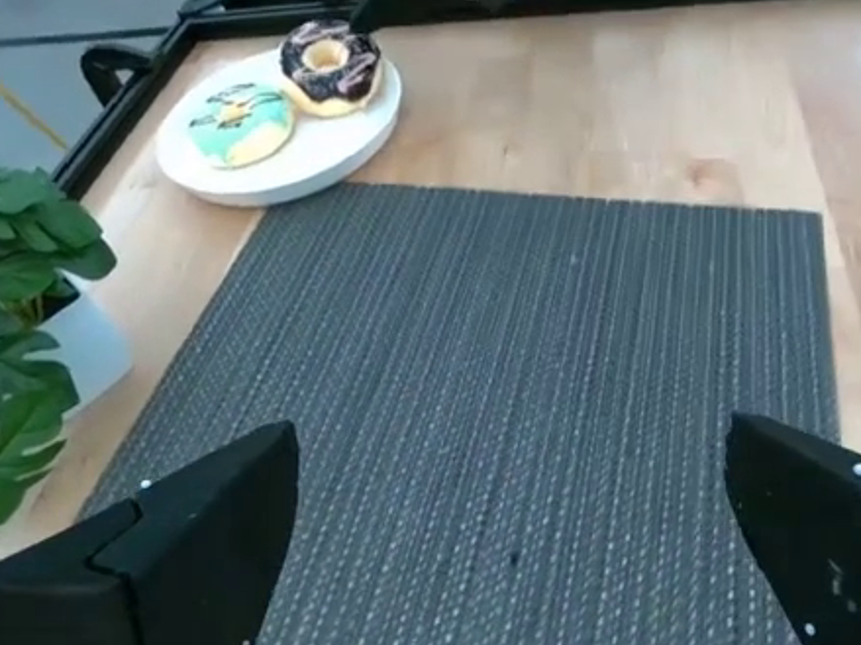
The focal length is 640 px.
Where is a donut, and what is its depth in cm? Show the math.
Pixel: (328, 57)
Opposite edges: (281, 68), (381, 68)
Apparent size = 381 - 281 = 100 px
True size ≈ 8.1 cm
Depth = focal length × true size / apparent size = 640 × 8.1 / 100 = 51.8 cm
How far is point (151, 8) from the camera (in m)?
2.85
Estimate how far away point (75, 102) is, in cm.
242.0
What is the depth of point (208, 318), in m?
0.40
